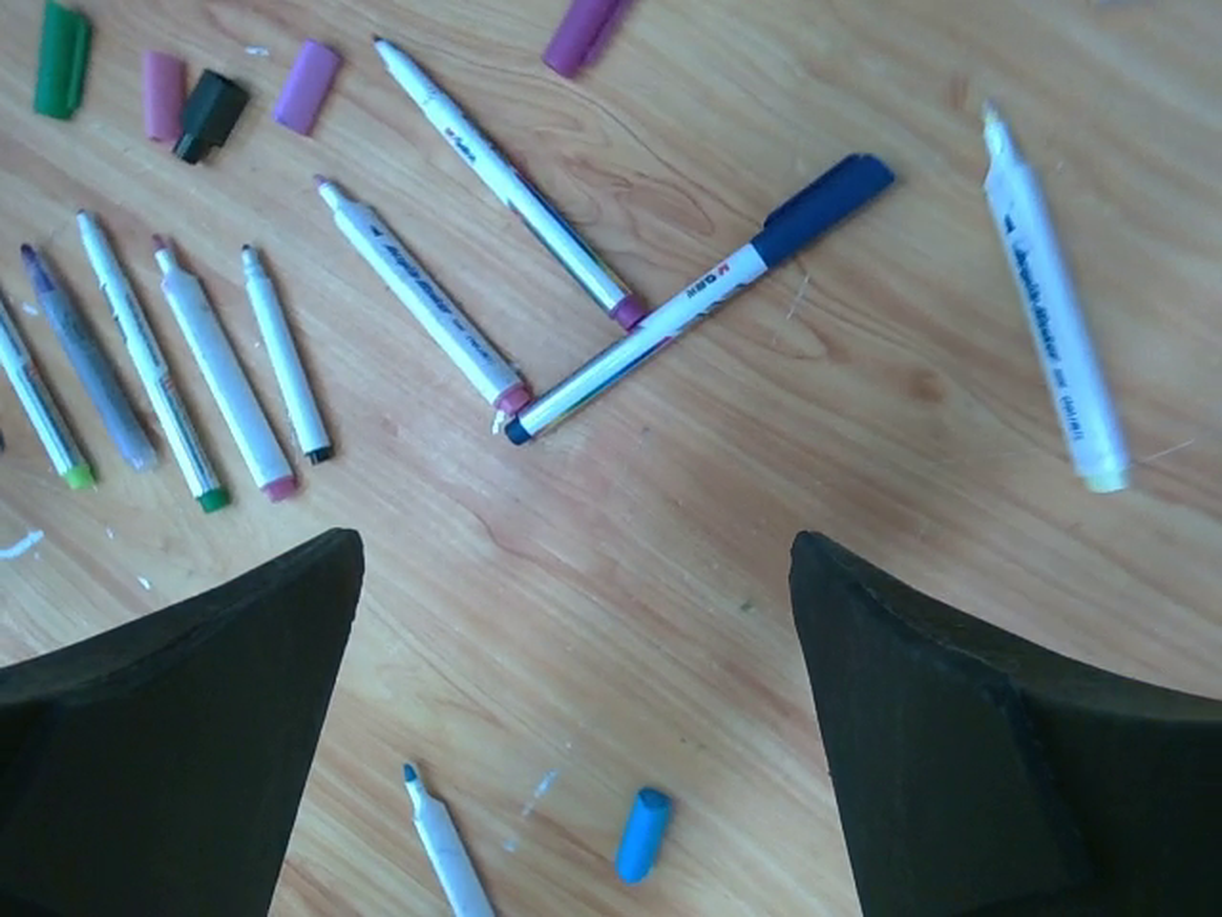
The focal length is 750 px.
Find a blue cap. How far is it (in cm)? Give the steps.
Location: (652, 807)
Edge pixels: (628, 883), (657, 790)
Size in pixels = sqrt((657 - 628)^2 + (883 - 790)^2) = 97 px
Actual size ≈ 3.5 cm
Distance = focal length * actual size / size in pixels = 750 * 3.5 / 97 = 27.1 cm
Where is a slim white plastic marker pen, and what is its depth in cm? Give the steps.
Location: (1093, 430)
Edge pixels: (984, 108), (1111, 489)
Size in pixels = sqrt((1111 - 984)^2 + (489 - 108)^2) = 402 px
Actual size ≈ 11.2 cm
Distance = focal length * actual size / size in pixels = 750 * 11.2 / 402 = 20.9 cm
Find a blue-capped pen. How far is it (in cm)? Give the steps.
Location: (860, 176)
Edge pixels: (506, 435), (880, 163)
Size in pixels = sqrt((880 - 506)^2 + (435 - 163)^2) = 462 px
Actual size ≈ 14.0 cm
Distance = focal length * actual size / size in pixels = 750 * 14.0 / 462 = 22.7 cm
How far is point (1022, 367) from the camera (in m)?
0.214
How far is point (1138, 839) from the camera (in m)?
0.058
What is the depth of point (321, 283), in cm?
27.3
